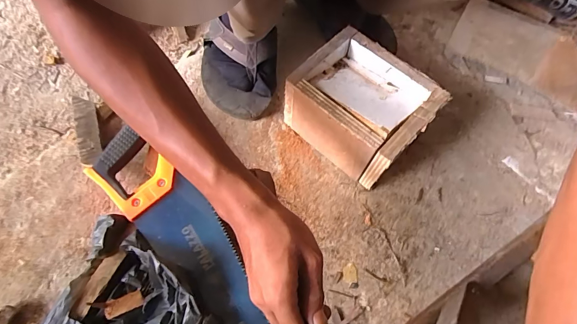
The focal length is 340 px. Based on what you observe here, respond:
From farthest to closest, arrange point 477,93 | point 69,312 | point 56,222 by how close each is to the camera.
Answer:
point 477,93 > point 56,222 > point 69,312

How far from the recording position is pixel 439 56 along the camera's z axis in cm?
58.1

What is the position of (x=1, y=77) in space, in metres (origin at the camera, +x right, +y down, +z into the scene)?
(-0.505, -0.149, 0.577)

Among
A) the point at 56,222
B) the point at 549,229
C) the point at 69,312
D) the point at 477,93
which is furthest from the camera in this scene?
the point at 477,93

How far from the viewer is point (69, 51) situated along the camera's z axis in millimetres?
288

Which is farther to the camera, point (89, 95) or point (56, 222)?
point (89, 95)

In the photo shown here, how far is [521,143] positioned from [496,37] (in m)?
0.184

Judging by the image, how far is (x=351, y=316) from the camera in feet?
1.367

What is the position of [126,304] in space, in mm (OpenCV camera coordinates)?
(-187, 164, 383)

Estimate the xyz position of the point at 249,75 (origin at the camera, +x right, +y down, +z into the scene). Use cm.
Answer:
(-5.8, -12.7, 50.4)

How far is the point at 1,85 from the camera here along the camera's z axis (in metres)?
0.571

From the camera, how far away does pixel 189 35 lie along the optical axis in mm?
614

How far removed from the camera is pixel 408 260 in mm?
448

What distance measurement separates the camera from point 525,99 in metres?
0.548

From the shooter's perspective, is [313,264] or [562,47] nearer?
[313,264]

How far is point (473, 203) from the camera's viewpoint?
1.569ft

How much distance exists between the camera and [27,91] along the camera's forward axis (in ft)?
1.864

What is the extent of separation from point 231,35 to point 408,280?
420mm

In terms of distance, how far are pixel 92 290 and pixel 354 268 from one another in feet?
1.040

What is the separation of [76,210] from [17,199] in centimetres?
8.8

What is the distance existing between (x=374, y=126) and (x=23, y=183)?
0.482 metres

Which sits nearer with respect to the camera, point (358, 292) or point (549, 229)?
point (549, 229)

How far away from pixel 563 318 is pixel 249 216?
0.226m
